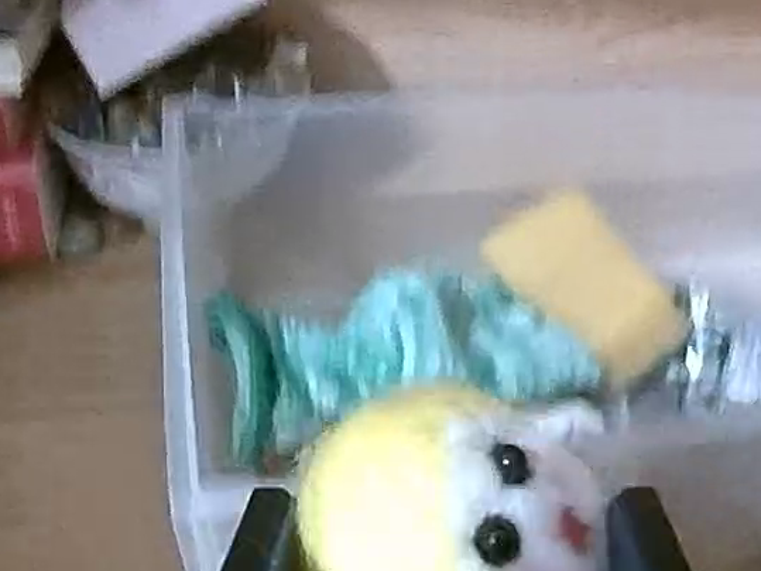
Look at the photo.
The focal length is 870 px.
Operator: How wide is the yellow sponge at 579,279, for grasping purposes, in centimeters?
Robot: 3.3cm.
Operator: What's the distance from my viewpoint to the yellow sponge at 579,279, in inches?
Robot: 10.2in.
